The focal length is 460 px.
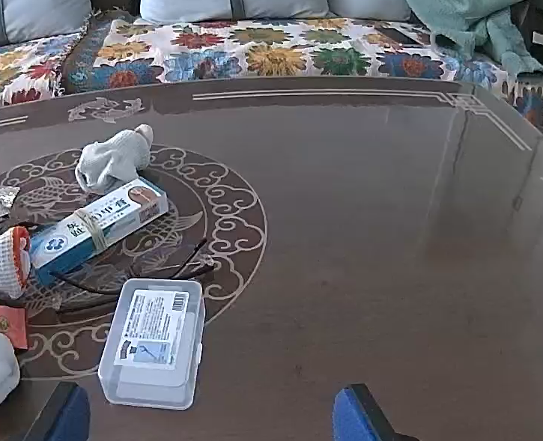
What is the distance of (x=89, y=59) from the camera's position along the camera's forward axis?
0.998 meters

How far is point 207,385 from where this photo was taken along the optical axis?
0.295m

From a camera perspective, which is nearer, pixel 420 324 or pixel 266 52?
pixel 420 324

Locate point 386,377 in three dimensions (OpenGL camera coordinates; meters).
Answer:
(0.084, -0.108, -0.306)

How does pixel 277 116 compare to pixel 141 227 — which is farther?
pixel 277 116

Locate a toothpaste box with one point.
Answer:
(105,222)

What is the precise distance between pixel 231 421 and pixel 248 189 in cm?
25.5

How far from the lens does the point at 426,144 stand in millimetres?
570

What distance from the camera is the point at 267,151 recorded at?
0.535m

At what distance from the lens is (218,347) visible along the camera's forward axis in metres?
0.320

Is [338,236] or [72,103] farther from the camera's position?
[72,103]

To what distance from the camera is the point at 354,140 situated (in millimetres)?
565

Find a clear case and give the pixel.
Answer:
(153,344)

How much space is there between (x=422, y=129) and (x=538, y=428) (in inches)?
16.99

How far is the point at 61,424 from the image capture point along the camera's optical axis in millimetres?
86

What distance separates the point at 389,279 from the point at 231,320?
140mm

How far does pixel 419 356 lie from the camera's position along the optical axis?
321 millimetres

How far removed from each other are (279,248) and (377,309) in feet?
0.334

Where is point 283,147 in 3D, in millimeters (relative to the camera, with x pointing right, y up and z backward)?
(15, 87, -545)
